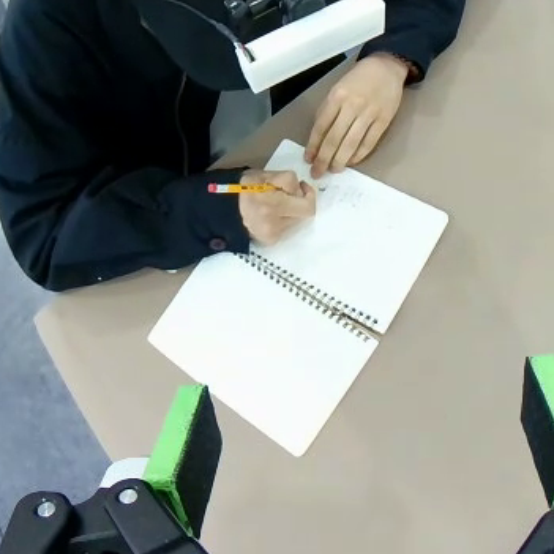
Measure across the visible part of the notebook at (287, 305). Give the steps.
True size ≈ 27.9 cm
Edge pixels: (222, 400), (374, 180)
Size in pixels = sqrt((374 - 222)^2 + (400 - 180)^2) = 267 px
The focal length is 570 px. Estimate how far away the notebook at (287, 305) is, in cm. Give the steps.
Distance from the camera = focal length * true size / size in pixels = 570 * 27.9 / 267 = 59.6 cm
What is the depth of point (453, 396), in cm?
51.8
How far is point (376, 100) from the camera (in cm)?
59.2
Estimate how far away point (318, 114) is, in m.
0.608
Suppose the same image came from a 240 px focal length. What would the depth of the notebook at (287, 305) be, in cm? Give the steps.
Distance from the camera = focal length * true size / size in pixels = 240 * 27.9 / 267 = 25.1 cm
